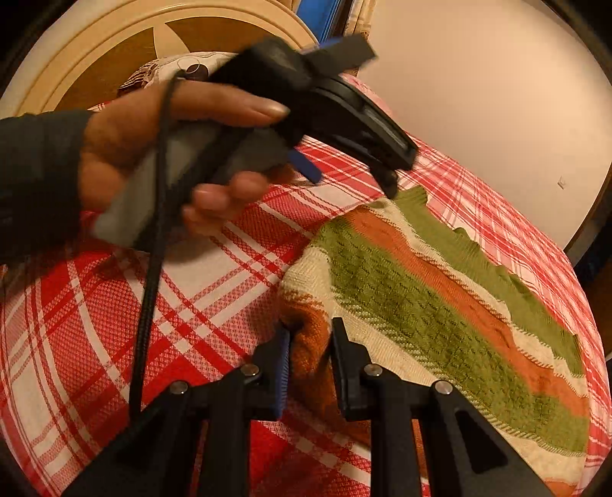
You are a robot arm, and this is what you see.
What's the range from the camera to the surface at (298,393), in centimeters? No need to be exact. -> 10 centimeters
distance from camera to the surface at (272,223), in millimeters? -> 187 millimeters
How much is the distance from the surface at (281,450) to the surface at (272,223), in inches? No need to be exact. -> 6 inches
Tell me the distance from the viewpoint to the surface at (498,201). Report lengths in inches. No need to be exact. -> 26 inches
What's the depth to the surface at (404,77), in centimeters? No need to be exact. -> 121 centimeters
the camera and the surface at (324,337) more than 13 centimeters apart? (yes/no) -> no
